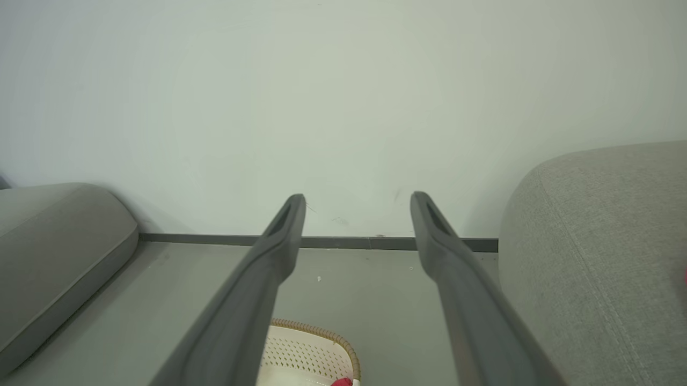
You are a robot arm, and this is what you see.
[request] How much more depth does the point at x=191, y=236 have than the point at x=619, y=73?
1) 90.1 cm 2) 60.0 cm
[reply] 2) 60.0 cm
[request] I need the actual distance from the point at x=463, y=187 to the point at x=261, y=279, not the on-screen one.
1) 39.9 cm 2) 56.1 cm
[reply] 2) 56.1 cm
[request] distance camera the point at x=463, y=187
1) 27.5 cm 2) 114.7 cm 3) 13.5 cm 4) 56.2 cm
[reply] 4) 56.2 cm
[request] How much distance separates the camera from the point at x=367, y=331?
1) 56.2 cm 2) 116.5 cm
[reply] 1) 56.2 cm
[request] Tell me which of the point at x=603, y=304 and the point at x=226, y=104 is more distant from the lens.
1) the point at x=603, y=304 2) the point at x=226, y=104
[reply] 2) the point at x=226, y=104
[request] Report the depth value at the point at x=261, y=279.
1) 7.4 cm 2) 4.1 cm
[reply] 1) 7.4 cm
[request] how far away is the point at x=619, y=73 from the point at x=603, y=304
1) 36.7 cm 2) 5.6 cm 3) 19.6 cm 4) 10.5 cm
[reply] 1) 36.7 cm
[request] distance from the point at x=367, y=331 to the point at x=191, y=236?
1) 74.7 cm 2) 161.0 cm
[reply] 1) 74.7 cm
